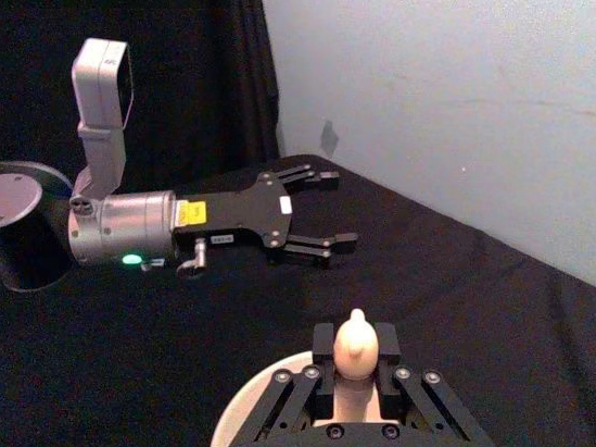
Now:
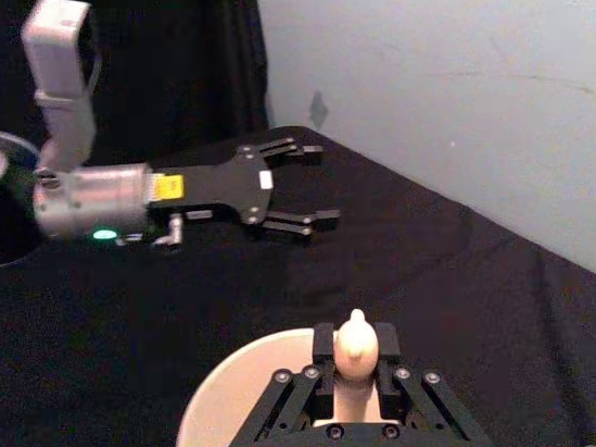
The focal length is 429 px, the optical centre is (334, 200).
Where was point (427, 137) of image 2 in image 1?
[437, 162]
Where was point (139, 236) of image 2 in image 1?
[163, 261]
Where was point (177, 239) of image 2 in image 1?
[202, 263]
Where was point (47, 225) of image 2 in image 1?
[78, 251]
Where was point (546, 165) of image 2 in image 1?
[556, 187]
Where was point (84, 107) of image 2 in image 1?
[119, 137]
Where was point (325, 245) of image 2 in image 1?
[343, 267]
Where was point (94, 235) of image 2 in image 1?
[123, 260]
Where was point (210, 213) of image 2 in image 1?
[231, 238]
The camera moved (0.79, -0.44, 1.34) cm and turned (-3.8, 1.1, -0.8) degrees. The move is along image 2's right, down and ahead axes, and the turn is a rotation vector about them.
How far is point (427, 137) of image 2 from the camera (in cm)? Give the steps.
Match in image 1: (437, 162)
Lens distortion: small
Corrected for the turn = (437, 162) rotated by (3.8, -1.1, 0.8) degrees = (430, 135)
Parallax in x = 430 - 427 = 3 px, too small to triangulate
Depth: about 58.5 cm
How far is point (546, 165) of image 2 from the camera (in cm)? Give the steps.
Match in image 1: (556, 187)
Lens distortion: small
Corrected for the turn = (556, 187) rotated by (3.8, -1.1, 0.8) degrees = (547, 162)
Parallax in y = 162 - 165 = -3 px, too small to triangulate
Depth: about 44.5 cm
